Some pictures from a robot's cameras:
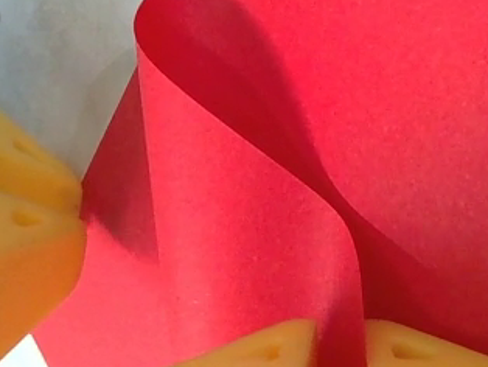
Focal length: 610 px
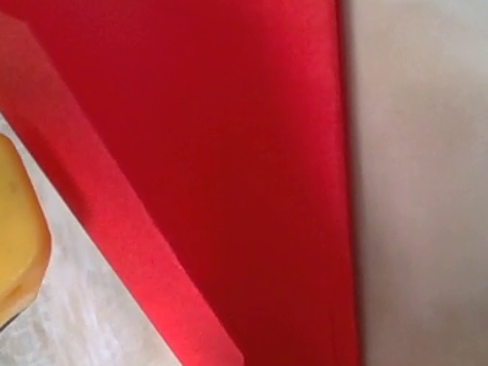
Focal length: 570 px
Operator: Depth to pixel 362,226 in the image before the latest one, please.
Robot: 0.091 m
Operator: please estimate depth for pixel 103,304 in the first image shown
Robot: 0.140 m
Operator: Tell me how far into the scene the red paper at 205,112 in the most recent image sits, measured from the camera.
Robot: 0.080 m
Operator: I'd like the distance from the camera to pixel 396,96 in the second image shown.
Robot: 0.068 m
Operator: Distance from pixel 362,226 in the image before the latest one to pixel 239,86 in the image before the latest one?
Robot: 0.032 m
